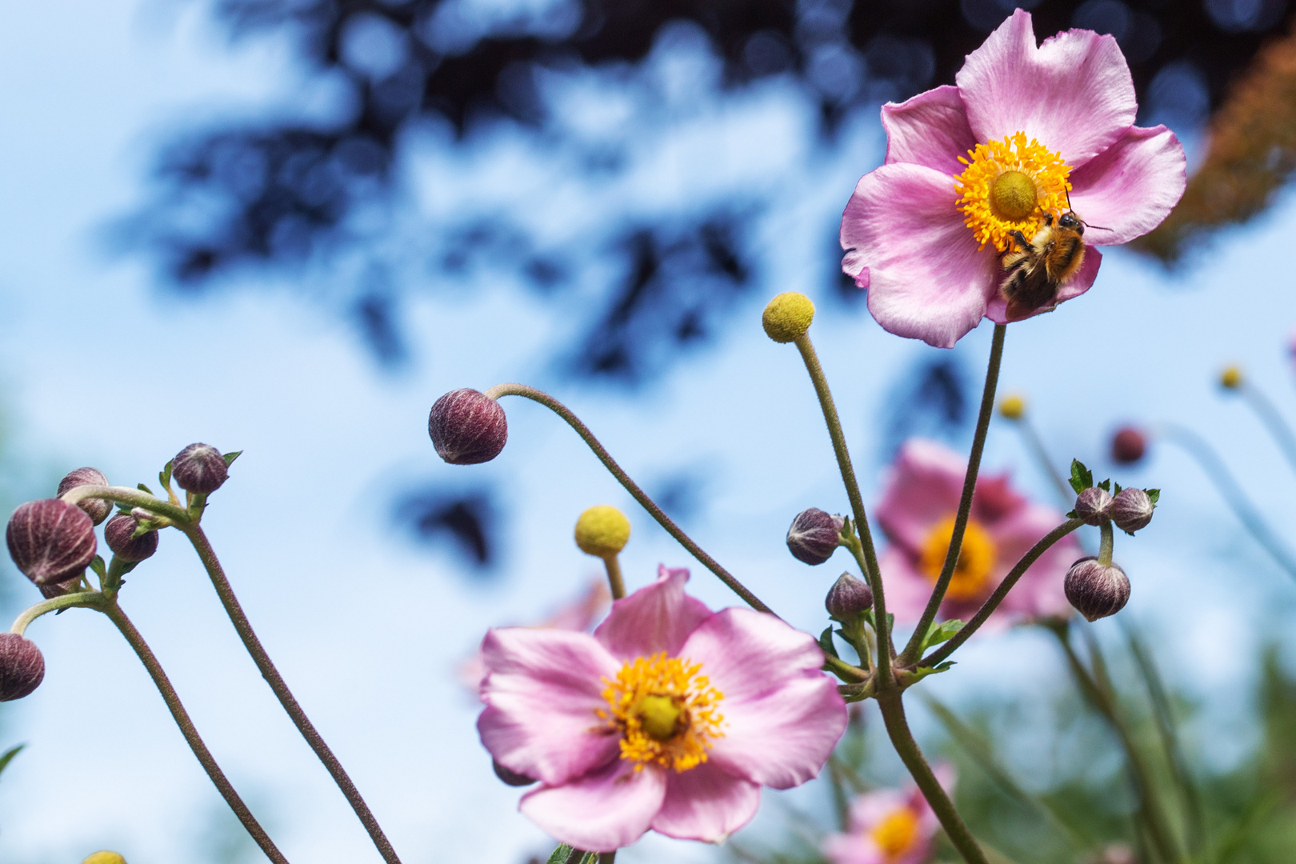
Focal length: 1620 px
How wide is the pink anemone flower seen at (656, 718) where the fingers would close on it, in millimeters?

50

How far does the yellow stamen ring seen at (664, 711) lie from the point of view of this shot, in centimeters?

22.2

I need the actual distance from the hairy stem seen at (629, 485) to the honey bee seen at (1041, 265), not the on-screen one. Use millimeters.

69

